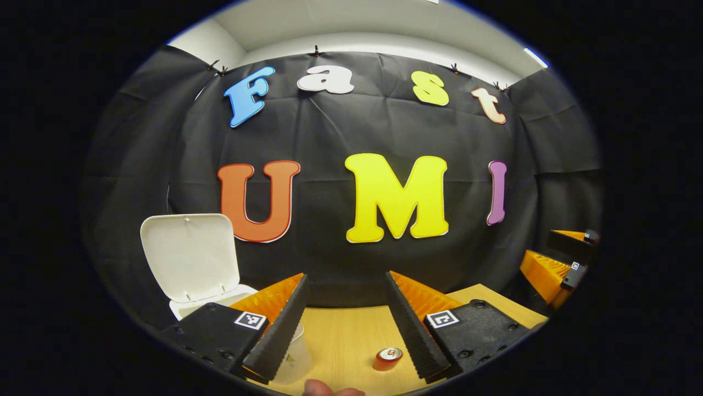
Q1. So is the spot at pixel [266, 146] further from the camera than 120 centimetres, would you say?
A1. No

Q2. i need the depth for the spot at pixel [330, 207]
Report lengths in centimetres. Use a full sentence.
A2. In this image, the depth of the spot at pixel [330, 207] is roughly 51.6 centimetres.

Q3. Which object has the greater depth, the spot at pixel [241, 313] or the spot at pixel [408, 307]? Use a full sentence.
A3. In terms of distance to the camera, between the spot at pixel [241, 313] and the spot at pixel [408, 307] the larger belongs to the spot at pixel [408, 307].

